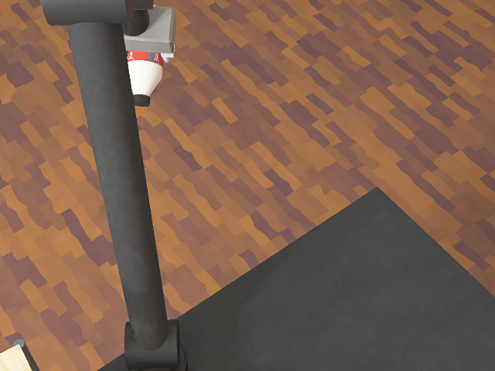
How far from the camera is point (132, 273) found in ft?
3.470

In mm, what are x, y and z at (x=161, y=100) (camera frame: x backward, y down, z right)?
(-2856, -310, -313)

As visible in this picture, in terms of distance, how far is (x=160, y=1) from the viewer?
125.11 inches

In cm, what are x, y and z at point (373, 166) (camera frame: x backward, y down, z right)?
(-266.4, -6.4, 42.9)

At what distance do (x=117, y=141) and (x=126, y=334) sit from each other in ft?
1.363

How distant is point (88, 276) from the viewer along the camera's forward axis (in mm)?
2422

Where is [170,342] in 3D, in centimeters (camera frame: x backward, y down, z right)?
(-119.1, 23.7, -11.7)

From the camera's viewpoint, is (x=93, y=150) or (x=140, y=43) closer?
(x=93, y=150)

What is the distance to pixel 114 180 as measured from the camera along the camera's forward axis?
932mm

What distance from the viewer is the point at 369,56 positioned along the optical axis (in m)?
2.979

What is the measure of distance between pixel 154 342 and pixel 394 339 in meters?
0.418

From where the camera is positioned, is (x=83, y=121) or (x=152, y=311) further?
(x=83, y=121)

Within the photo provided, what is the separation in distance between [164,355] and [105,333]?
1.166 meters

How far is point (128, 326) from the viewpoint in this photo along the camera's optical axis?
1.209 metres

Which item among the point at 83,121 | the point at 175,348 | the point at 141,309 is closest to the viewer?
the point at 141,309

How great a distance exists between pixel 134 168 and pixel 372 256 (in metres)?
0.631

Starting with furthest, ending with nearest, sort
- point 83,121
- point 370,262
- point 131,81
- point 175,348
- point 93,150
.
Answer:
point 83,121, point 370,262, point 131,81, point 175,348, point 93,150

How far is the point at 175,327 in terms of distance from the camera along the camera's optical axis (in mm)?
1203

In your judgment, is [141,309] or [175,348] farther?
[175,348]

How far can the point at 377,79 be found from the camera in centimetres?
290.6

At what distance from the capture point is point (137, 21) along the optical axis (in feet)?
3.604

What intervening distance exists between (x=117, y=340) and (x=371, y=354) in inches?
45.43

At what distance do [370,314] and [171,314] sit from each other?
3.569 feet
